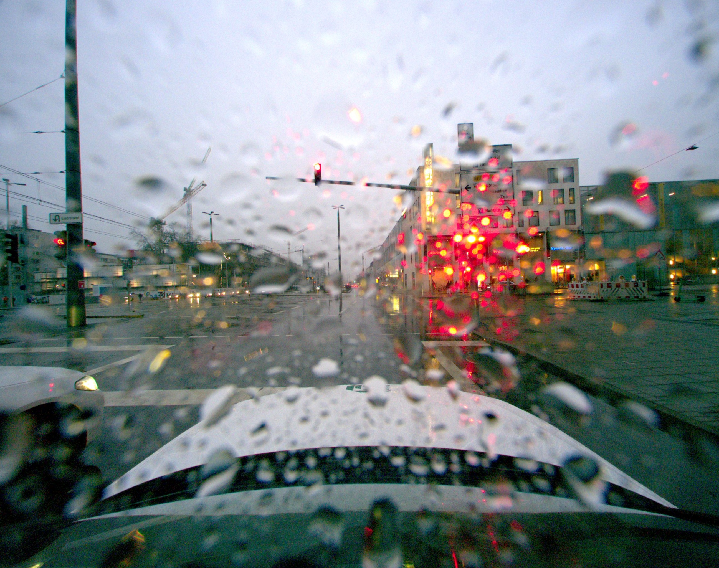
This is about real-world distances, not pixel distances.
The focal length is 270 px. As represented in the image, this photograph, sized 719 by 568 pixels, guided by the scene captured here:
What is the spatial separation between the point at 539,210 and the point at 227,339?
37.5 feet

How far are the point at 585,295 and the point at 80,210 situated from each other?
24698 millimetres

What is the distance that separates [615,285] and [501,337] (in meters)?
13.1

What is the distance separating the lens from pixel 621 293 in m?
14.8

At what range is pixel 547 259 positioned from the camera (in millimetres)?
44544

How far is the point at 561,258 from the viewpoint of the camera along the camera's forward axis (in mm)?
47701

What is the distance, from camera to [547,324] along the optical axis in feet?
27.7

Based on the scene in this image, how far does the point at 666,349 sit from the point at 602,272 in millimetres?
12990

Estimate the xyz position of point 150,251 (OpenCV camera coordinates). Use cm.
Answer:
(-5825, -837, 7325)

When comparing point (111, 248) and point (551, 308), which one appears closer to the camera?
point (111, 248)

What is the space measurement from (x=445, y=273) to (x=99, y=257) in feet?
158

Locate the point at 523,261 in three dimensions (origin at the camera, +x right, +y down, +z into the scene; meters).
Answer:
(28.24, -3.75, 47.78)

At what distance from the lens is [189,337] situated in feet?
25.6

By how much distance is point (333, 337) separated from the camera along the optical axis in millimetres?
7412

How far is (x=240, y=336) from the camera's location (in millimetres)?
7831

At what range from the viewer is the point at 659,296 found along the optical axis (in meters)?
13.9

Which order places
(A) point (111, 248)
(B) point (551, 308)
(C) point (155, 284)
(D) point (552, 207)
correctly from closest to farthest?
1. (D) point (552, 207)
2. (A) point (111, 248)
3. (B) point (551, 308)
4. (C) point (155, 284)

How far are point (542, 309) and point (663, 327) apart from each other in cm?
494

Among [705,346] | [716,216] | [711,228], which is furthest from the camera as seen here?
[711,228]

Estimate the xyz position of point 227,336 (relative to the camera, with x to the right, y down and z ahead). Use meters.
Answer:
(-4.09, 1.58, 8.01)

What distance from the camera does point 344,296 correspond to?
5287 cm

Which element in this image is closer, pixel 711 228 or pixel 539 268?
pixel 539 268

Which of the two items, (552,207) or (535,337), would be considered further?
(552,207)
